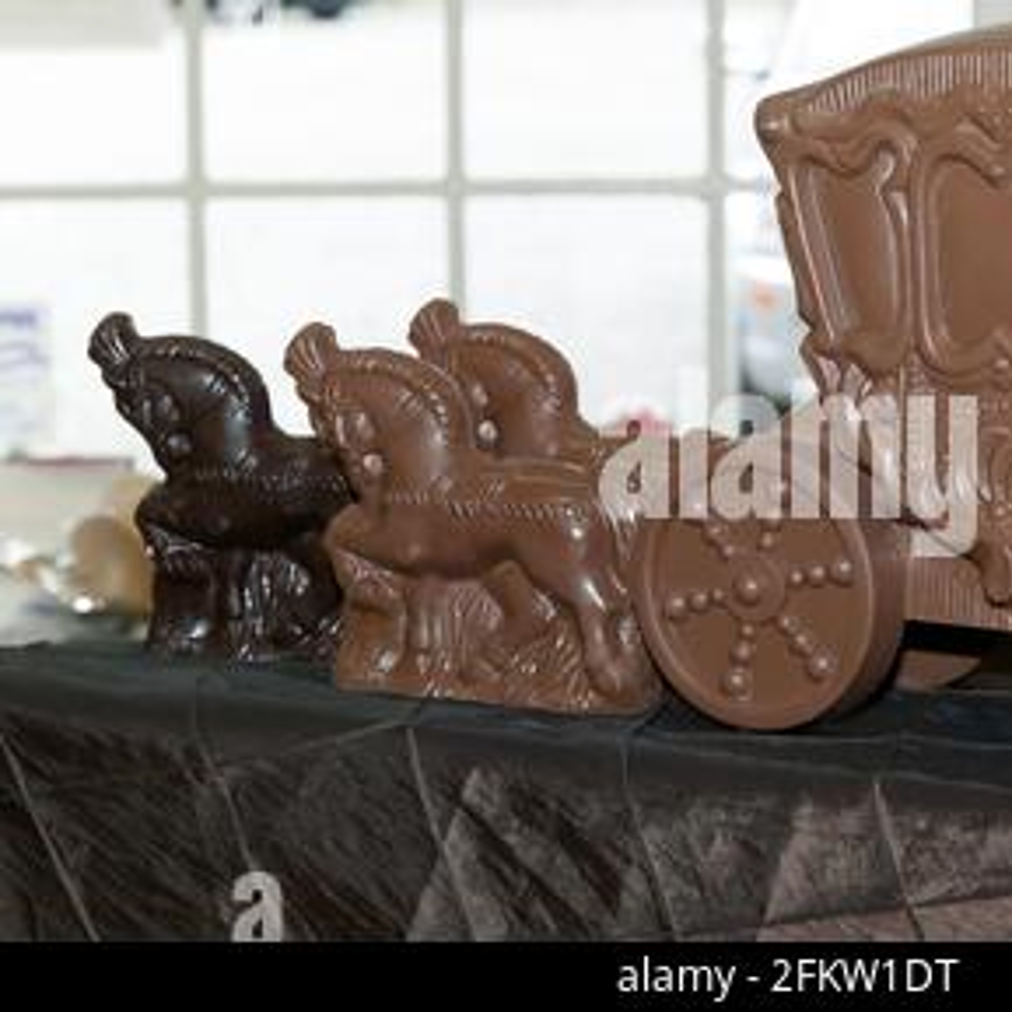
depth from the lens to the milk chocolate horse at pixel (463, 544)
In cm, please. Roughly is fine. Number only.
245

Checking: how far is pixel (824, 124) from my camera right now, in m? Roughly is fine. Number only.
2.33

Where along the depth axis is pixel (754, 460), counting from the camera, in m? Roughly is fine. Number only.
2.35

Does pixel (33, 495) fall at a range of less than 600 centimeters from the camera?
Yes.

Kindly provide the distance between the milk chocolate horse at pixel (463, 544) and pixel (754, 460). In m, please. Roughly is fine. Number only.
0.23

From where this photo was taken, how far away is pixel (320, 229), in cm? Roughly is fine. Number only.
368

